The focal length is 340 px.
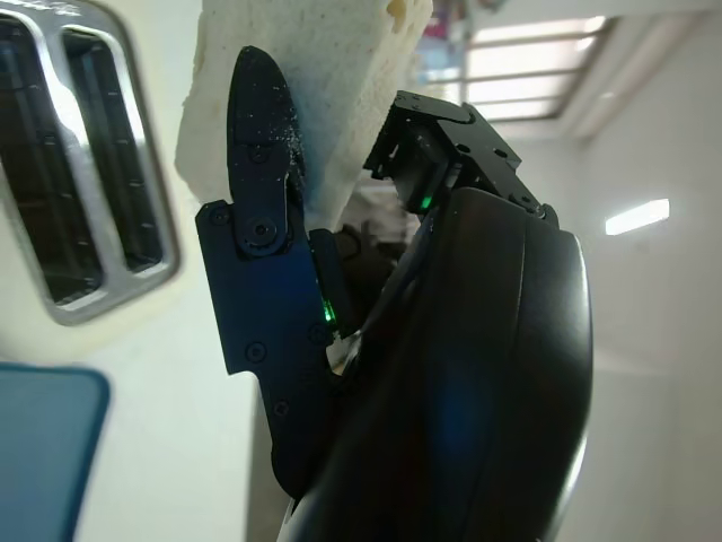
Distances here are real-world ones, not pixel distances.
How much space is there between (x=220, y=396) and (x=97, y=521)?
0.196 m

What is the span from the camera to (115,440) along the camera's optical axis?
1.176 feet

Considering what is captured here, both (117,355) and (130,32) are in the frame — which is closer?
(130,32)

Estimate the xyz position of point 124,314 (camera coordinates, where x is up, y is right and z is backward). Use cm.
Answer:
(-2.8, -12.8, -19.2)

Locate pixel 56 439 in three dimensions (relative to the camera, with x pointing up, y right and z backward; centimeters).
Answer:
(-16.0, -26.8, -30.3)

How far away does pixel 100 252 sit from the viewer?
0.607ft

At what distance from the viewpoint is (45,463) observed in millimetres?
295

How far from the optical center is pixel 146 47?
201mm

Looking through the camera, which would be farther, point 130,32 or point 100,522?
point 100,522

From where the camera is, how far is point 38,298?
0.497ft

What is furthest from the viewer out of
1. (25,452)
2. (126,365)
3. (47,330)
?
(126,365)

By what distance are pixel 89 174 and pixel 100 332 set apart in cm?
8.4

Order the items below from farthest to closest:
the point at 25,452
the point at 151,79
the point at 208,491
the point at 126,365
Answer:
the point at 208,491
the point at 126,365
the point at 25,452
the point at 151,79

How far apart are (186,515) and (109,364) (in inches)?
10.38

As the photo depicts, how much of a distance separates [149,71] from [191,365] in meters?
0.368

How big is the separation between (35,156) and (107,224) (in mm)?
44

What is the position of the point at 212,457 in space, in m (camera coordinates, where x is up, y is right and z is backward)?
(-0.286, -0.204, -0.502)

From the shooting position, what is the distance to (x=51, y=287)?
0.162 m

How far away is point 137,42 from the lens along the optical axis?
19.5 cm

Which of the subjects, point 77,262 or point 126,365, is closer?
point 77,262

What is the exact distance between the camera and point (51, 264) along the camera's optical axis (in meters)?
0.167

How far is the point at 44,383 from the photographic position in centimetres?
29.3
